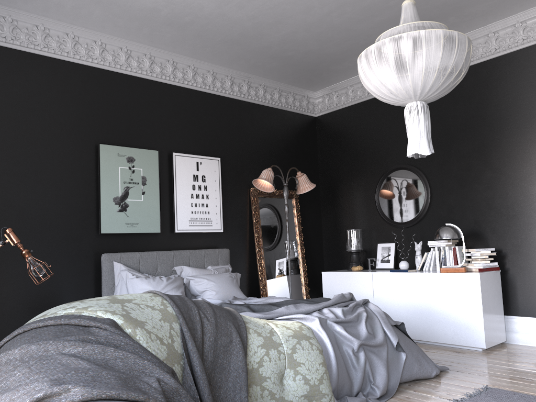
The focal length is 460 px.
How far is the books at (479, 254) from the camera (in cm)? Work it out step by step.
Edges: (465, 255), (496, 254)
Physical span: about 37.2 cm
Apparent span = sqrt((496 - 465)^2 + (255 - 254)^2) = 31 px
Depth = focal length * physical span / apparent span = 460 * 37.2 / 31 = 552.0 cm
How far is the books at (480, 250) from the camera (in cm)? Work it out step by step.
Edges: (465, 251), (495, 250)
Physical span: about 36.5 cm
Apparent span = sqrt((495 - 465)^2 + (251 - 250)^2) = 30 px
Depth = focal length * physical span / apparent span = 460 * 36.5 / 30 = 559.7 cm
